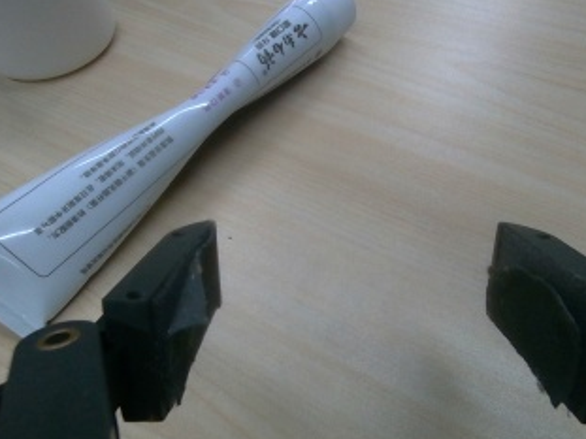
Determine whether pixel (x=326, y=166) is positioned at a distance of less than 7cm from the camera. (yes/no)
no

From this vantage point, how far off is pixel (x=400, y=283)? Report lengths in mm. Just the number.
142

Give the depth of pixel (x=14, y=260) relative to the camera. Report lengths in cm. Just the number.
13

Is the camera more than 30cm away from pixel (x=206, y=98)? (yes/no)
no

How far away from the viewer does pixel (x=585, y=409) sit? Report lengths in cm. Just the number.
6

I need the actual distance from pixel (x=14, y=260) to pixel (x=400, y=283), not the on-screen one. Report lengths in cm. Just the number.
13

